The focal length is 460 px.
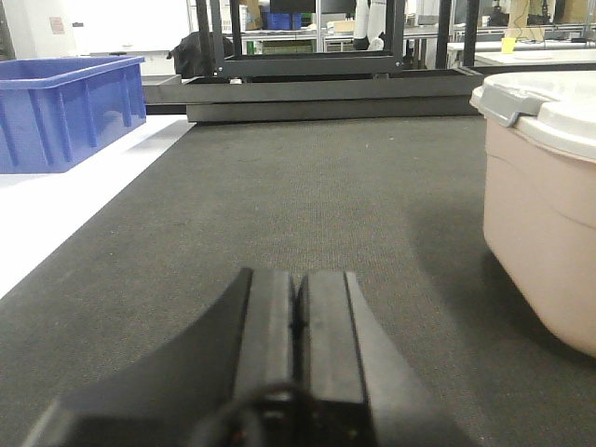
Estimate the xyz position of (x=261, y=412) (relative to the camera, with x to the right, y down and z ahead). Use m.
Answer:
(-0.004, 0.032, 0.070)

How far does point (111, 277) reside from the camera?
42.6 centimetres

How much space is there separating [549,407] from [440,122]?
724mm

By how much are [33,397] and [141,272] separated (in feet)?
0.509

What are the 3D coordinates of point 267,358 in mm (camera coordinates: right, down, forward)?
(-3, 26, 77)

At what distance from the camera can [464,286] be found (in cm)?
38.5

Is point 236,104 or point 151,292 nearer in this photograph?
point 151,292

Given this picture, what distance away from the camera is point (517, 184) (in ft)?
1.091

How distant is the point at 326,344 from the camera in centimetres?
8.4

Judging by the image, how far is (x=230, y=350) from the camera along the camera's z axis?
0.255ft

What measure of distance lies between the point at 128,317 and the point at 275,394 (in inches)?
12.82

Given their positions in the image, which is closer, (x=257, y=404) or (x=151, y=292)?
(x=257, y=404)

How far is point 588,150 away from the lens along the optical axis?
0.248m

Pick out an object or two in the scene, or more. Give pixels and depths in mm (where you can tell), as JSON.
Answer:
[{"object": "black metal rack", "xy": [307, 63]}, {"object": "blue plastic crate", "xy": [65, 112], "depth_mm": 778}]

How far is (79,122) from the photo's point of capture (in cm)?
81.6

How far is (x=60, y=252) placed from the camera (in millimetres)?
481

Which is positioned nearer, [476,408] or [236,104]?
[476,408]

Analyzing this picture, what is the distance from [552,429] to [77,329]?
0.323 metres
